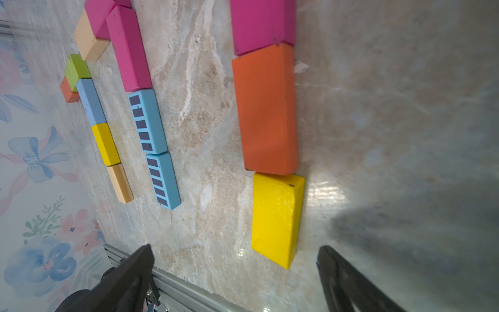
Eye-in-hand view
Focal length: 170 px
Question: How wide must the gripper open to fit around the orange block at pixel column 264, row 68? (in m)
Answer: 0.032 metres

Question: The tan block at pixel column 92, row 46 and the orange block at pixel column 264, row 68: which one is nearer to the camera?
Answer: the orange block

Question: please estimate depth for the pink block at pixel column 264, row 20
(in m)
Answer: 0.080 metres

